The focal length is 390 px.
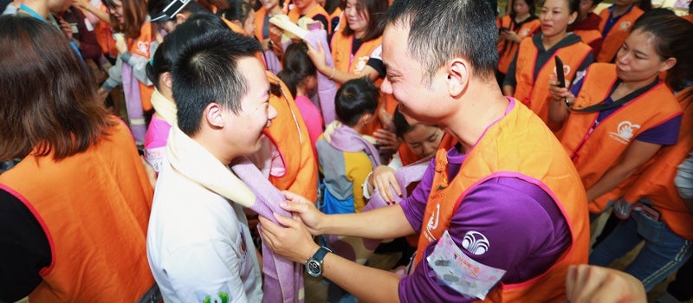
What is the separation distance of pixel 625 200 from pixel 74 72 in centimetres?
275

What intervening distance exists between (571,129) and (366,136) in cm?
124

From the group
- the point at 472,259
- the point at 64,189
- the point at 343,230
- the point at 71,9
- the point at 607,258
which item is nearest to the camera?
the point at 472,259

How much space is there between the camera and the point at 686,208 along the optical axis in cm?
201

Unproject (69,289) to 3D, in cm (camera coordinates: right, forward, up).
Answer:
(-90, 126, -45)

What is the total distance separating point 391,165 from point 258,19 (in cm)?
285

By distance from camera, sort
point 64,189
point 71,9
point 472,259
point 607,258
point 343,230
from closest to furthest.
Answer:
1. point 472,259
2. point 64,189
3. point 343,230
4. point 607,258
5. point 71,9

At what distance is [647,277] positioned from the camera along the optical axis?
2275mm

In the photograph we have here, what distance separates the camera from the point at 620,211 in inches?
91.1

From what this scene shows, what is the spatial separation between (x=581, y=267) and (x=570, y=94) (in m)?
1.87

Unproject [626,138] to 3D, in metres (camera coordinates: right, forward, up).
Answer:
(1.48, 2.06, 0.07)

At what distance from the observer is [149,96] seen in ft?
9.71

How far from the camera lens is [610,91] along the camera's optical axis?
2.20 m

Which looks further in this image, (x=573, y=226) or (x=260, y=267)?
(x=260, y=267)

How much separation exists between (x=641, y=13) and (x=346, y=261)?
14.0ft

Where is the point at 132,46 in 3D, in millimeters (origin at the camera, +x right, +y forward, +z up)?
(-1709, 3129, 842)

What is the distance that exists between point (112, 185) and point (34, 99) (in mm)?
352

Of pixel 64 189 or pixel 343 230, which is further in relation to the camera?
pixel 343 230

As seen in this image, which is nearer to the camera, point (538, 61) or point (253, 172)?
point (253, 172)

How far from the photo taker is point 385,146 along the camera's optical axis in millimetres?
2707

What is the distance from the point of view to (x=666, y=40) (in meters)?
1.94

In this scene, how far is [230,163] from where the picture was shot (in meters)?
1.45

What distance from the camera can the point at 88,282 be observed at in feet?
4.33
